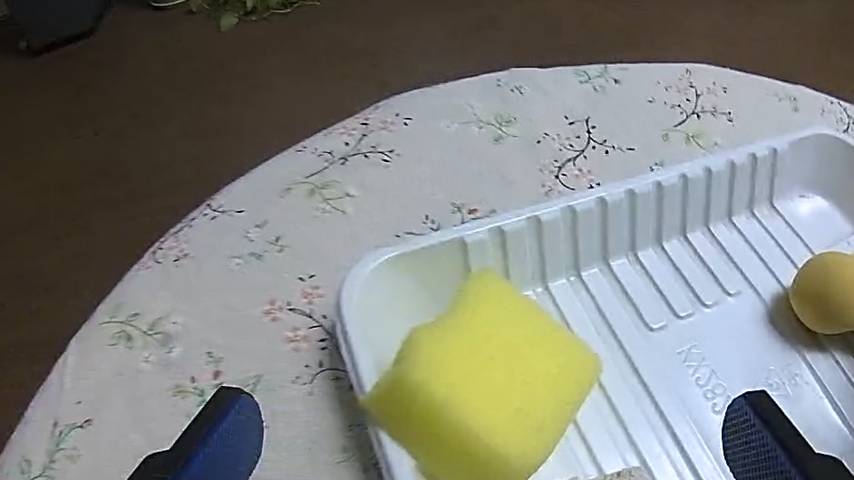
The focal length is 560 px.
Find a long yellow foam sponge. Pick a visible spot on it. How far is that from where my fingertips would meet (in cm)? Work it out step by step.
Where the fingertips would meet: at (488, 381), depth ≈ 13.1 cm
Long yellow foam sponge: at (481, 390), depth ≈ 15.0 cm
Ahead = object depth - fingertip depth = 15.0 - 13.1 = 1.9 cm
Right of the fingertips ≈ -0.2 cm
Down from the fingertips ≈ 0.8 cm
Distance = √(ahead² + right² + down²) = √(1.9² + (-0.2)² + 0.8²) = 2.1 cm
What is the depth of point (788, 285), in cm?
23.2
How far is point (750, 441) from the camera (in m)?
0.094
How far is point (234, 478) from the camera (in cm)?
9.4
